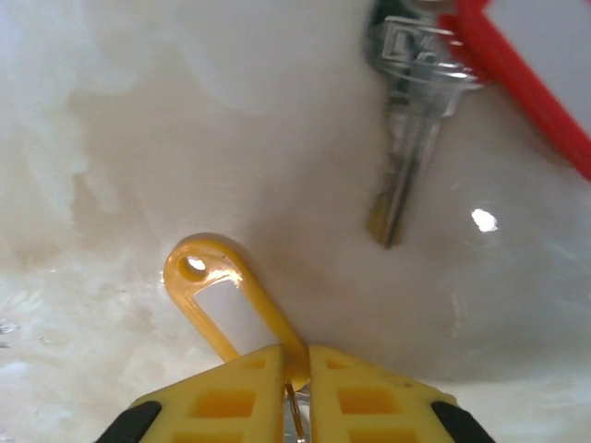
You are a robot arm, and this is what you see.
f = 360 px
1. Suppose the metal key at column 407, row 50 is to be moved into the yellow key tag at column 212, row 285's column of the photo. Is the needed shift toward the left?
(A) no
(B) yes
B
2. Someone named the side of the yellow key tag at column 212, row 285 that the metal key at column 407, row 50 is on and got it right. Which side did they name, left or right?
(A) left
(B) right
B
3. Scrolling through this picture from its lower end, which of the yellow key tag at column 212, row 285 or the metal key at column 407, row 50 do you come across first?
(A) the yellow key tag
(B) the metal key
A
